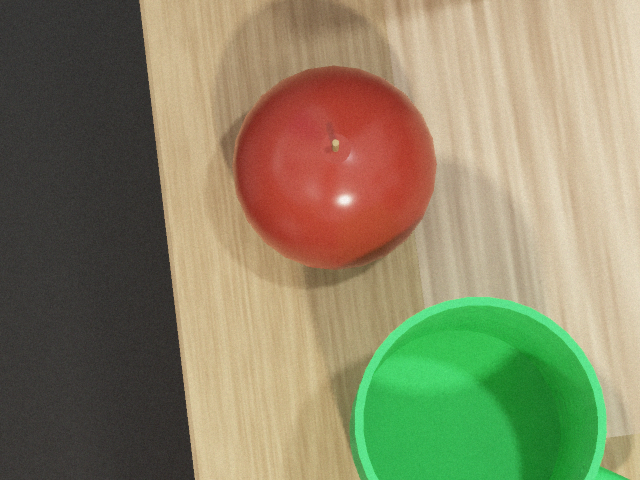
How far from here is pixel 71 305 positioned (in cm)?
136.6

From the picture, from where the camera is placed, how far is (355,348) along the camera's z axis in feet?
2.229

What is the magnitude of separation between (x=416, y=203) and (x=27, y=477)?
79.0 centimetres

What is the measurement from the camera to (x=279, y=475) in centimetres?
67.2

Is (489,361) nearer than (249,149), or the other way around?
(249,149)

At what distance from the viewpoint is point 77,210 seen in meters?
1.378

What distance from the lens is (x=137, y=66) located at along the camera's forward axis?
1396 millimetres

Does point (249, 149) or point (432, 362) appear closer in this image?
point (249, 149)

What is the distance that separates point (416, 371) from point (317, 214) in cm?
9.2

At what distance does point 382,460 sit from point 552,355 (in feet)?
0.293

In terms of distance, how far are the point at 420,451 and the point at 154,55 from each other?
199 mm

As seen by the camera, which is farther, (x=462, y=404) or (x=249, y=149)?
(x=462, y=404)

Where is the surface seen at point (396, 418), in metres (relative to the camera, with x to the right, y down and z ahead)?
(0.031, 0.072, 0.671)

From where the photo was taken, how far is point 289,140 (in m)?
0.619

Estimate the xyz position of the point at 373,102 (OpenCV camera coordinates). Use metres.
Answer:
(0.020, -0.052, 0.625)

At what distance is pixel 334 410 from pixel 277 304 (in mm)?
49

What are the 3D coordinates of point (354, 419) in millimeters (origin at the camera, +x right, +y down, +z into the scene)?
(12, 63, 586)

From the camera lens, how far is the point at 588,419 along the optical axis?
599 mm

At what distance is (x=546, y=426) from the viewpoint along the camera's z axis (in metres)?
0.670

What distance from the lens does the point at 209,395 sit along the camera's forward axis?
0.676 m

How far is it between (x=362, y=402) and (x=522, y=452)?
0.376 ft
